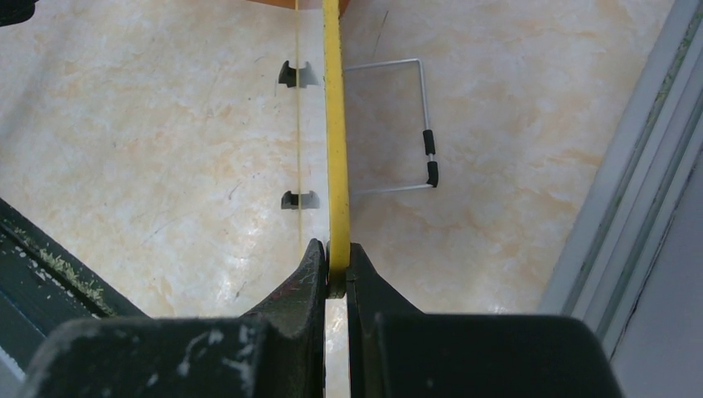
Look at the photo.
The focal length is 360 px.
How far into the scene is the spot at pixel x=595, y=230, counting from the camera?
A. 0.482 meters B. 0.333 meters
B.
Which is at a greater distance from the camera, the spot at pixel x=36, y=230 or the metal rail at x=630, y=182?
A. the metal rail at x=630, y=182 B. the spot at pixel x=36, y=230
B.
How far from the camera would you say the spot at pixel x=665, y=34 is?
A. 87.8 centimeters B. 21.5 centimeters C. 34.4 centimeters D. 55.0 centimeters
C.
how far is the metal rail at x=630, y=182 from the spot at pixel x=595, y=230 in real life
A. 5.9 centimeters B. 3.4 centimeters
A.
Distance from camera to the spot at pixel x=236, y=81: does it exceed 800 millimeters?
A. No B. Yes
A.
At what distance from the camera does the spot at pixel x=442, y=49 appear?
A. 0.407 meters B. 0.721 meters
A.
